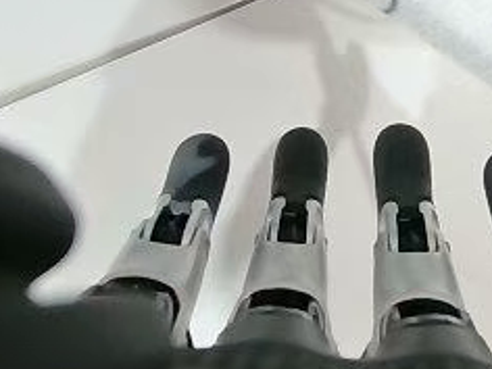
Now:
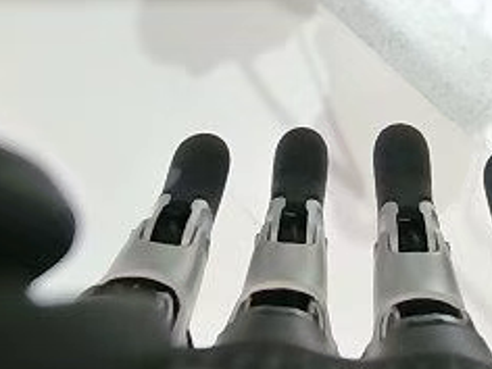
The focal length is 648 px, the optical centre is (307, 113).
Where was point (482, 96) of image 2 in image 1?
out of view
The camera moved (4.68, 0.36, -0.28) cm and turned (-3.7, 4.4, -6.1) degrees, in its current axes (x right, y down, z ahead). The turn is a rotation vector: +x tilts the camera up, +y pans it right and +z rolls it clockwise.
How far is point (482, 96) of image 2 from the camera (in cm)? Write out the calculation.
Match in image 1: out of view, so can't triangulate
Estimated depth ≈ 60.8 cm
